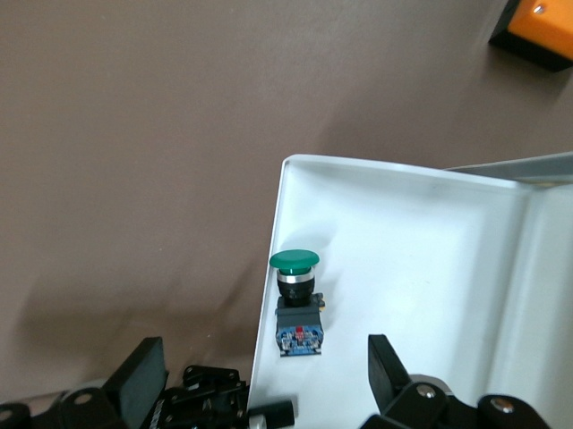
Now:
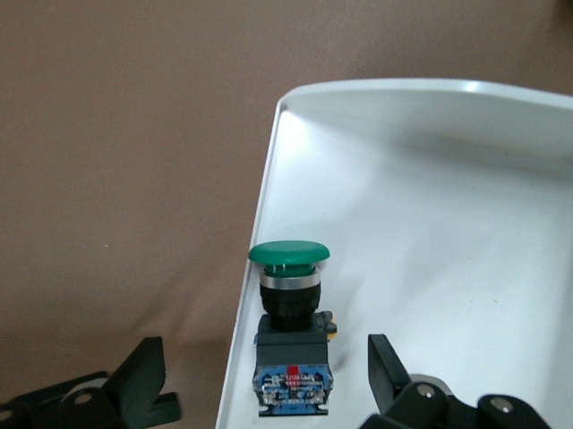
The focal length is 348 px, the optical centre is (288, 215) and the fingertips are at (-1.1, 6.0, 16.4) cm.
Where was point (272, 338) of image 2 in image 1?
[286, 311]
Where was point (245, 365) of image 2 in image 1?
[271, 324]
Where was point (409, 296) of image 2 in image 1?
[372, 281]
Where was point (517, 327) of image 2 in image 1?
[445, 297]
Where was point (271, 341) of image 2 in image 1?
[285, 313]
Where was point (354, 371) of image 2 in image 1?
[337, 328]
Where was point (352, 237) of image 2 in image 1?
[334, 244]
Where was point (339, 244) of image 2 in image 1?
[327, 246]
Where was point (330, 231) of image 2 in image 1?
[321, 239]
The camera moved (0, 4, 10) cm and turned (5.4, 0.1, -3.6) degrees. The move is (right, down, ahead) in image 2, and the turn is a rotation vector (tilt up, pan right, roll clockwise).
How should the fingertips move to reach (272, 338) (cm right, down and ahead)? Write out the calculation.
Same point in image 1: (286, 311)
Lens distortion: small
Without the rotation = (286, 311) rotated by (-5.4, -0.1, 3.6) degrees = (278, 347)
Disparity in y = 347 - 338 = 9 px, too small to triangulate
Depth by eye ≈ 16.8 cm
Right of the camera = (x - centre x) × depth / focal length = (272 - 288) × 16.8 / 348 = -0.8 cm
Down from the camera = (y - centre y) × depth / focal length = (338 - 215) × 16.8 / 348 = 5.9 cm
Offset = (right, down, depth) - fingertips = (-0.8, 5.9, 16.8) - (-1.1, 6.0, 16.4) = (0.3, -0.1, 0.4) cm
Between the fingers? yes
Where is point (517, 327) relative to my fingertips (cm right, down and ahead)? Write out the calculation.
Same point in image 1: (445, 297)
Lens distortion: small
Without the rotation = (445, 297) rotated by (-5.4, -0.1, 3.6) degrees = (442, 343)
Disparity in x = 442 - 517 = -75 px
Pixels from centre = 442 - 288 = 154 px
Depth = (focal length × move right - pixels from centre × move ahead) / disparity = (348 × 0 - 154 × 10) / (-75) = (0 - 1540) / (-75) = -1540 / (-75) = 20.5 cm
Right of the camera ≈ 13.7 cm
Down from the camera ≈ 6.7 cm
Offset = (right, down, depth) - fingertips = (13.7, 6.7, 20.5) - (-1.1, 6.0, 16.4) = (14.8, 0.7, 4.1) cm
Between the fingers? no
